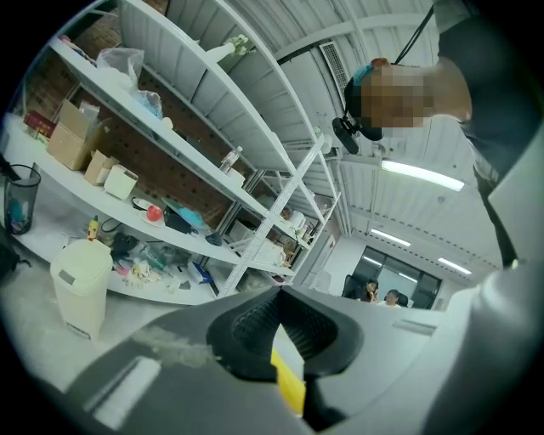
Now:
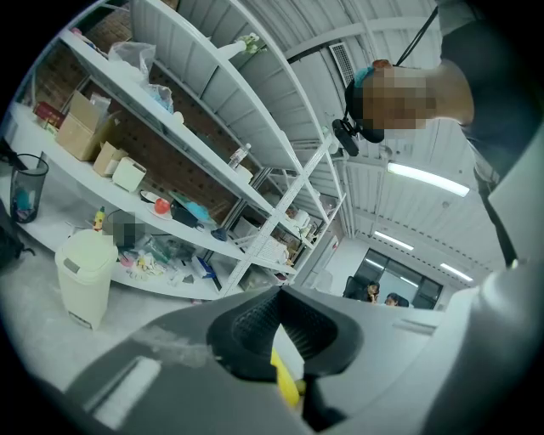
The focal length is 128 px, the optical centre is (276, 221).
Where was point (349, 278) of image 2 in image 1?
[348, 276]
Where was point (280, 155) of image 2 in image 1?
[273, 156]
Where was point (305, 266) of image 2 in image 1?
[303, 267]
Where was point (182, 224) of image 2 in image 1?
[175, 231]
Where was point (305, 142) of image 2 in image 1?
[298, 142]
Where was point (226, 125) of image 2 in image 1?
[218, 128]
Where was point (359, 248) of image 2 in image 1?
[356, 246]
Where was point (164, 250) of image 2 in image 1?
[159, 257]
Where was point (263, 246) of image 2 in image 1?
[259, 249]
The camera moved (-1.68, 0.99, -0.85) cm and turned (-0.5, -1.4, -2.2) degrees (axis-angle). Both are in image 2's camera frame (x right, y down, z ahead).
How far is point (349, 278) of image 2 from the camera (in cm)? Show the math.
Match in image 1: (348, 276)
Lens distortion: too large to triangulate
Depth by eye: about 195.3 cm
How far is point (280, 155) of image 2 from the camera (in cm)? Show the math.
Match in image 1: (273, 156)
Lens distortion: small
Without the rotation = (273, 156) rotated by (0.5, 1.4, 2.2) degrees = (279, 155)
Shift in x = 279 - 280 = -1 px, too small to triangulate
Depth by eye: about 97.4 cm
